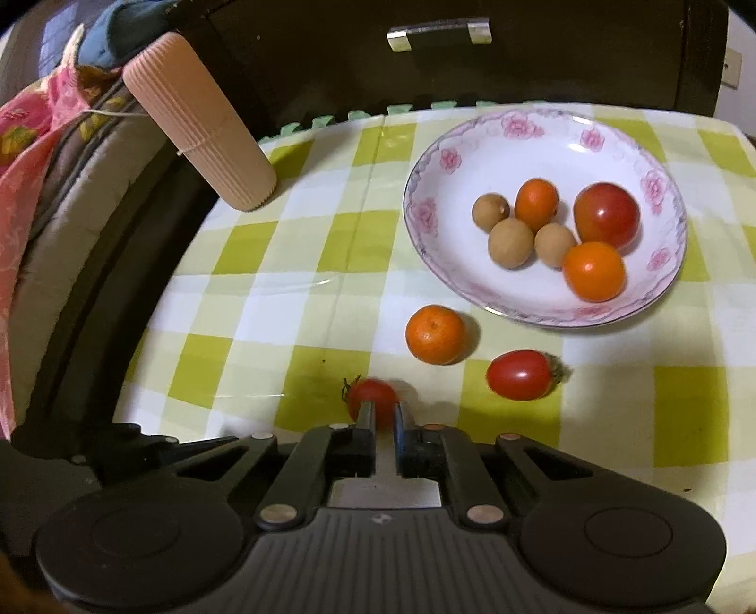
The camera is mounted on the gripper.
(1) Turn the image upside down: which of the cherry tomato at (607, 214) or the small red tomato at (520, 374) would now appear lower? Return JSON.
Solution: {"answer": "the cherry tomato"}
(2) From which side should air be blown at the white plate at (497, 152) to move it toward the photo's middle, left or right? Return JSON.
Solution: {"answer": "right"}
